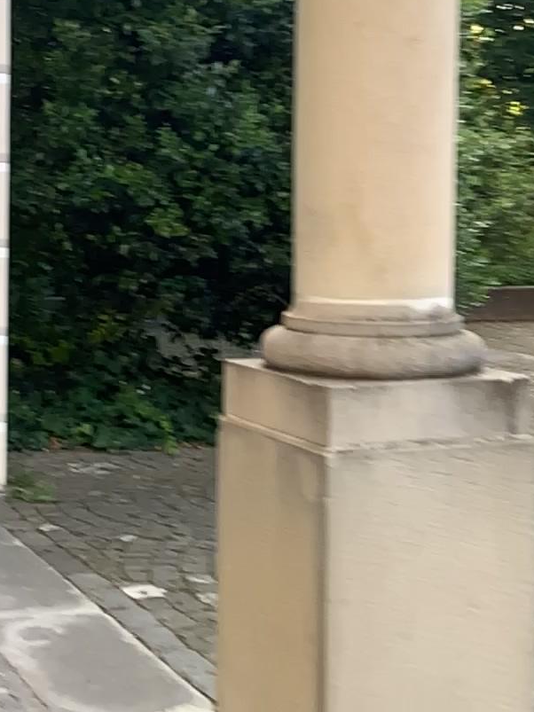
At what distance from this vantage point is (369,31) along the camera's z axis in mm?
2303

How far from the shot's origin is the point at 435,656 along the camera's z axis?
92.0 inches

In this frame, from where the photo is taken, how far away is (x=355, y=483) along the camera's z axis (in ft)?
7.64

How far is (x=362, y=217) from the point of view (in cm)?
238

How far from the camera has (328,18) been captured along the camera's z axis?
234cm

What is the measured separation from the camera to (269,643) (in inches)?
102

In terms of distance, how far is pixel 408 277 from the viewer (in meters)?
2.37

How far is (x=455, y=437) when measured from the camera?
2.32m

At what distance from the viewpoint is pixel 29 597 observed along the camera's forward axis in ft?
15.0
